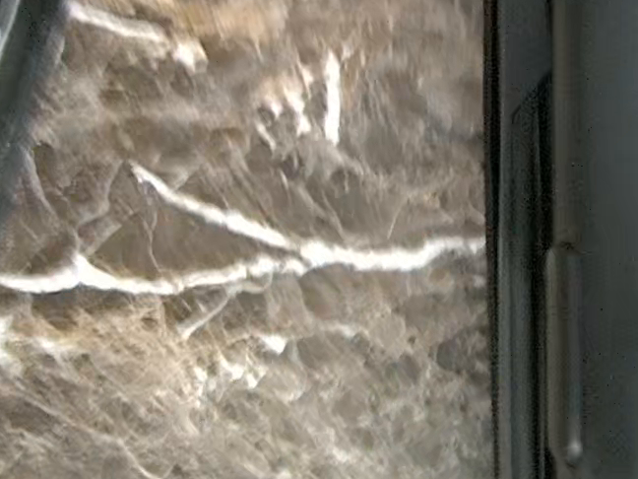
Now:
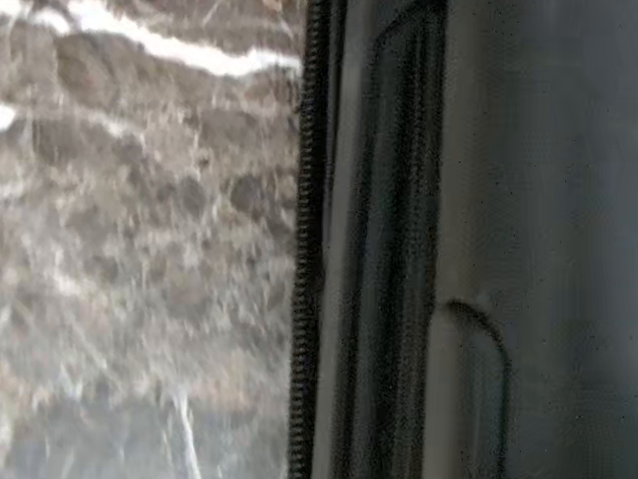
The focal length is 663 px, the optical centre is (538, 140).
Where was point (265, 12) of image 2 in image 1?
[429, 212]
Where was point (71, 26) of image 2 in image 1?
[305, 266]
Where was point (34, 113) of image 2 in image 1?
[296, 336]
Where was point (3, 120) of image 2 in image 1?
[278, 346]
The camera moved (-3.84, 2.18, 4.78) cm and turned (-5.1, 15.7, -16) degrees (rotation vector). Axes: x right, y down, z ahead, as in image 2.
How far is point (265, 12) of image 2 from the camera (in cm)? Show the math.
Same point in image 1: (429, 212)
Lens distortion: small, but non-square pixels can throw off triangulation
Depth by eye ~ 24.6 cm
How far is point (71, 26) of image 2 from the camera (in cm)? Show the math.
Same point in image 1: (305, 266)
Lens distortion: small, but non-square pixels can throw off triangulation
Depth by eye ~ 22.1 cm
